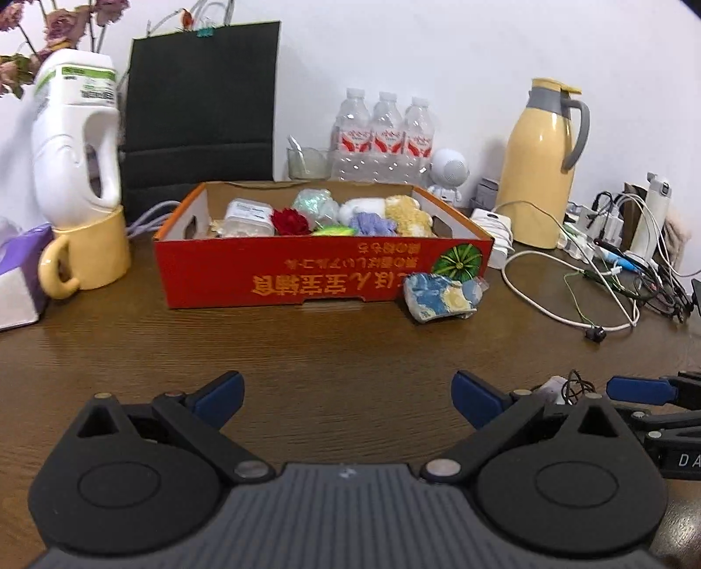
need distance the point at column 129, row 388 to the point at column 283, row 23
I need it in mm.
Approximately 603 mm.

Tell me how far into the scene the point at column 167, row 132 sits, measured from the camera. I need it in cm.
I'd say 40.5 cm.

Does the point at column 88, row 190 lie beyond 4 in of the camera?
Yes.

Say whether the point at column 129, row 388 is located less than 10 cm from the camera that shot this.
No.

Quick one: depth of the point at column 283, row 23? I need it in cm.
The point at column 283, row 23 sits about 43.0 cm away.

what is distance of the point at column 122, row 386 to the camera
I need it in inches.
The point at column 122, row 386 sits about 7.6 in away.

